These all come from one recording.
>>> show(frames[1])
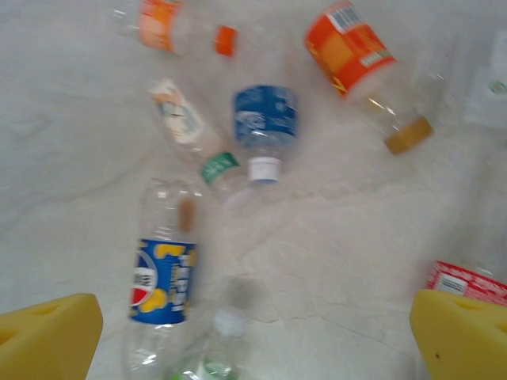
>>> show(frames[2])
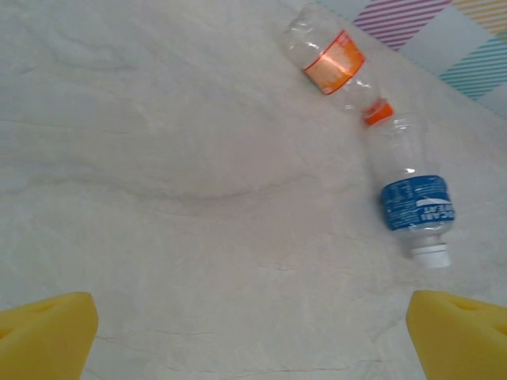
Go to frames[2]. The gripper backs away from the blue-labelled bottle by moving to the left.
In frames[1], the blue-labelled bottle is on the left.
